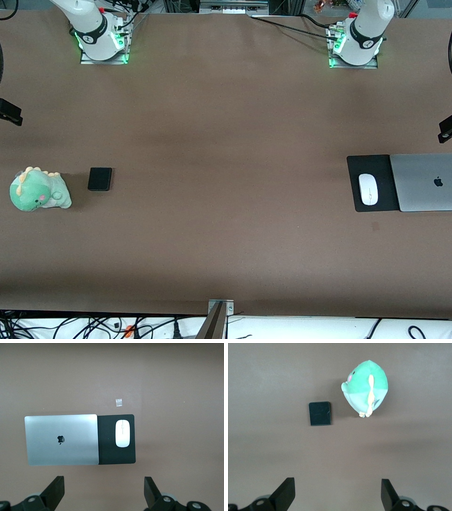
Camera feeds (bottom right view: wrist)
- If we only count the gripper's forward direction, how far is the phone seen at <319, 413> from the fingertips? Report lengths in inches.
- Still 14.7 inches.
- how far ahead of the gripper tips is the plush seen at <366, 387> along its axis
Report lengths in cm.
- Roughly 19.3 centimeters.
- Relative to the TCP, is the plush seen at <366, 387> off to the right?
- Yes.
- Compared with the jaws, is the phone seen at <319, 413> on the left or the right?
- Left, no doubt.
